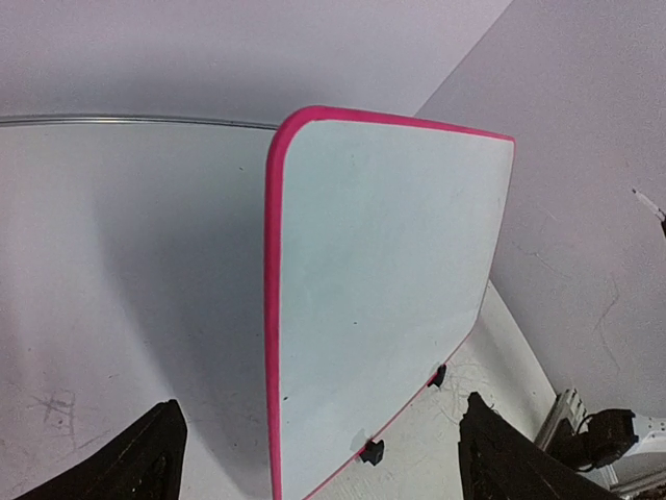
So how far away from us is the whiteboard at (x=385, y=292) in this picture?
234 mm.
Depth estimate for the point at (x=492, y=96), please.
685 mm.
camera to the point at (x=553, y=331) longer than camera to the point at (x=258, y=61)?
Yep.
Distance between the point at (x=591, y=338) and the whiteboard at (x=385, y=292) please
635 mm.
